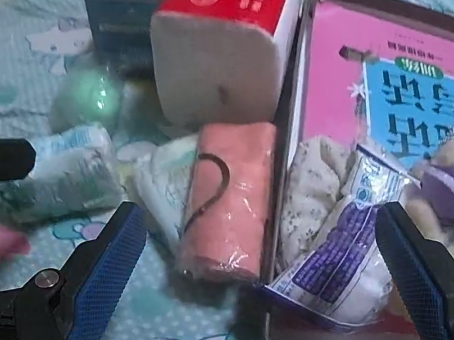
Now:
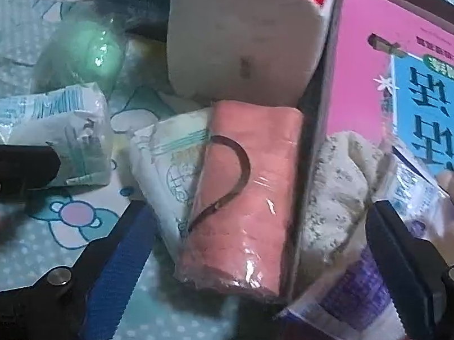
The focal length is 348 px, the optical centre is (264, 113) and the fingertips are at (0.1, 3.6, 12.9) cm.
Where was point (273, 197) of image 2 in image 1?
[250, 197]
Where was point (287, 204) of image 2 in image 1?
[264, 202]
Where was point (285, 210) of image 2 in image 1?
[262, 207]
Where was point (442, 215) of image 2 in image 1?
[405, 198]
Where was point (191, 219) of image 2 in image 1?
[185, 223]
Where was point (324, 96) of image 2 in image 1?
[293, 109]
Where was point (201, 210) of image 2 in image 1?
[192, 214]
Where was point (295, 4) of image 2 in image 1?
[250, 37]
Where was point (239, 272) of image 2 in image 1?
[223, 259]
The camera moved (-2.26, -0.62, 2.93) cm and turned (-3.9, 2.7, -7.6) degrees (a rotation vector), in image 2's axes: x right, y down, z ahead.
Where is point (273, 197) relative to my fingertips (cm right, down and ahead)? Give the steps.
Match in image 1: (250, 197)
Lens distortion: small
Without the rotation = (250, 197) rotated by (3.9, -2.7, 7.6) degrees = (225, 169)
Parallax in x = 225 - 273 = -48 px
Pixels from centre = 225 - 264 = -39 px
Depth = (focal length · move right - pixels from centre · move ahead) / parallax = (348 · (-2.26) - (-39) · 2.93) / (-48) = (-786.48 - (-114.27)) / (-48) = -672.21 / (-48) = 14.0 cm
Right of the camera = (x - centre x) · depth / focal length = (273 - 264) · 14.0 / 348 = 0.4 cm
Down from the camera = (y - centre y) · depth / focal length = (197 - 113) · 14.0 / 348 = 3.4 cm
From the fingertips = (right, down, depth) - fingertips = (0.4, 3.4, 14.0) - (0.1, 3.6, 12.9) = (0.3, -0.2, 1.1) cm
Between the fingers? maybe
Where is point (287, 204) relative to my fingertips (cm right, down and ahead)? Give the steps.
Match in image 1: (264, 202)
Lens distortion: small
Without the rotation = (264, 202) rotated by (3.9, -2.7, 7.6) degrees = (238, 176)
Parallax in x = 238 - 287 = -49 px
Pixels from centre = 238 - 264 = -26 px
Depth = (focal length · move right - pixels from centre · move ahead) / parallax = (348 · (-2.26) - (-26) · 2.93) / (-49) = (-786.48 - (-76.18)) / (-49) = -710.3 / (-49) = 14.5 cm
Right of the camera = (x - centre x) · depth / focal length = (287 - 264) · 14.5 / 348 = 1.0 cm
Down from the camera = (y - centre y) · depth / focal length = (204 - 113) · 14.5 / 348 = 3.8 cm
From the fingertips = (right, down, depth) - fingertips = (1.0, 3.8, 14.5) - (0.1, 3.6, 12.9) = (0.9, 0.2, 1.6) cm
Between the fingers? maybe
